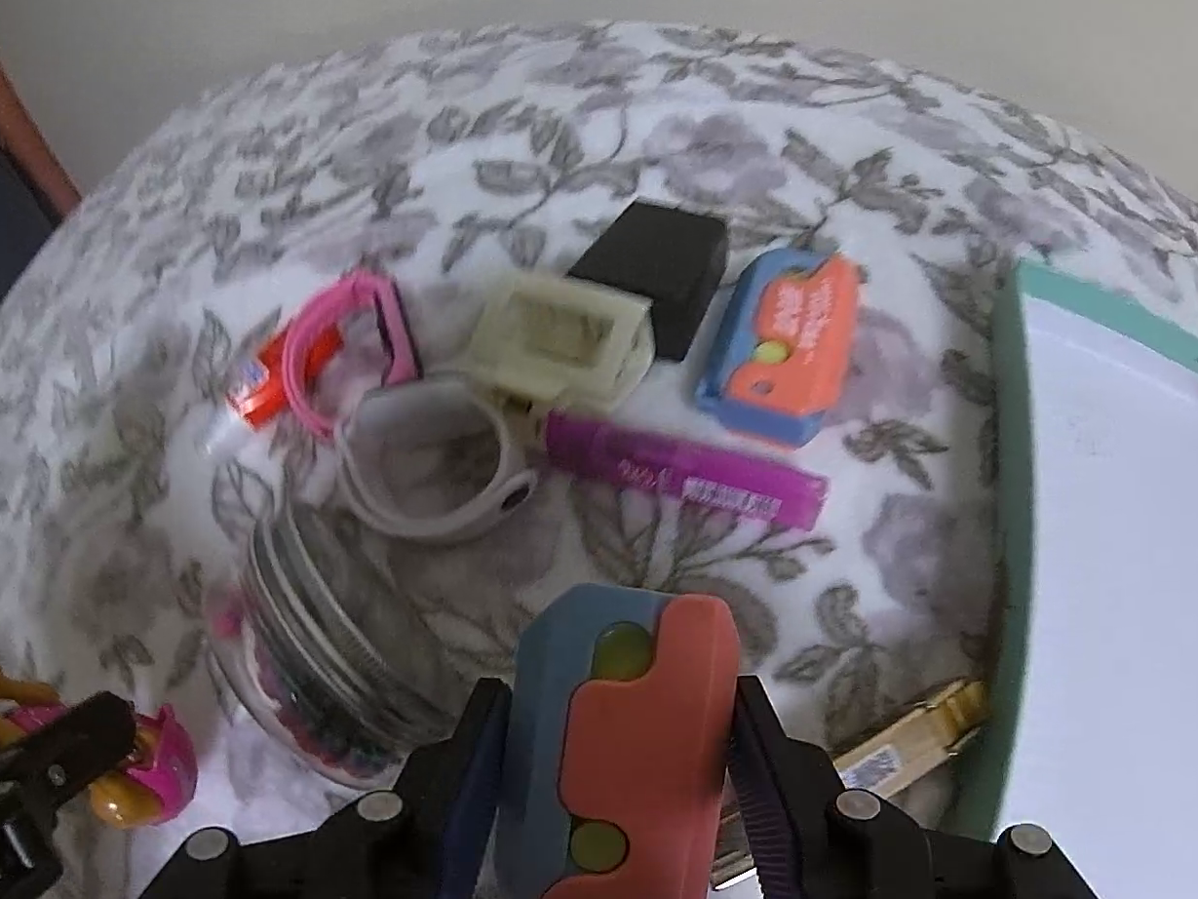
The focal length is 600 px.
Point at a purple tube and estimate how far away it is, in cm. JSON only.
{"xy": [683, 472], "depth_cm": 16.3}
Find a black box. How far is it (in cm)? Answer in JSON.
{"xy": [657, 258], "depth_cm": 17.9}
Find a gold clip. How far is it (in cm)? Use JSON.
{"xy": [910, 741], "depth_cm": 12.4}
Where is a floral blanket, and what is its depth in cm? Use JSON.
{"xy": [501, 121], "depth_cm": 27.7}
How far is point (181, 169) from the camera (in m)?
0.354
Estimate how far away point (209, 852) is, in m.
0.061
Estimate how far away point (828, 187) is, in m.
0.222
